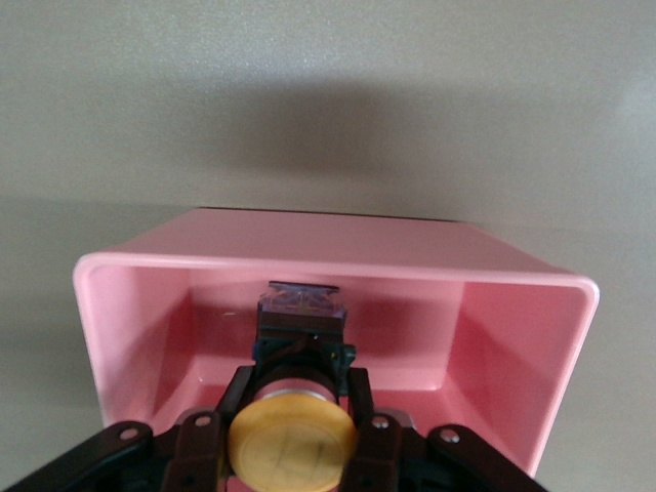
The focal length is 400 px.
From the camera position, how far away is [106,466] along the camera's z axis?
97 millimetres

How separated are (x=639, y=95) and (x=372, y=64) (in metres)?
0.114

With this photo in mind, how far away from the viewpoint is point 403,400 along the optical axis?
0.677 feet

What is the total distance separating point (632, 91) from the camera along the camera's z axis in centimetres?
16.5

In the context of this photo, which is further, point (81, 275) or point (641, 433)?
point (641, 433)

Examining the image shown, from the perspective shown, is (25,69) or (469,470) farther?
(25,69)

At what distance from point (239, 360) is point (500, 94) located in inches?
6.73

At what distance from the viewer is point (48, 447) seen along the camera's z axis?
215 millimetres

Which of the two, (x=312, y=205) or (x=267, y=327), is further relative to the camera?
(x=312, y=205)

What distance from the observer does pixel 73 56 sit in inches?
5.89

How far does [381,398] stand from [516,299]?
3.62 inches

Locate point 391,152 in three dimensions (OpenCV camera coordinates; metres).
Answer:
(0.026, -0.041, 0.168)

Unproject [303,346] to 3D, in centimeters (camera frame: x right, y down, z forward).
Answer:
(-0.9, 3.5, 14.0)

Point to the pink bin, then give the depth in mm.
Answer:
(511, 327), 154 mm

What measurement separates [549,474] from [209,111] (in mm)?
281

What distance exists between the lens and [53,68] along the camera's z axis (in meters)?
0.150

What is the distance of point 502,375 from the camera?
159 millimetres

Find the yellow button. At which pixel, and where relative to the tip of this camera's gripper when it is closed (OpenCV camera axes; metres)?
(292,440), offset (0.000, -0.007, -0.055)

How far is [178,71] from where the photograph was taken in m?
0.153
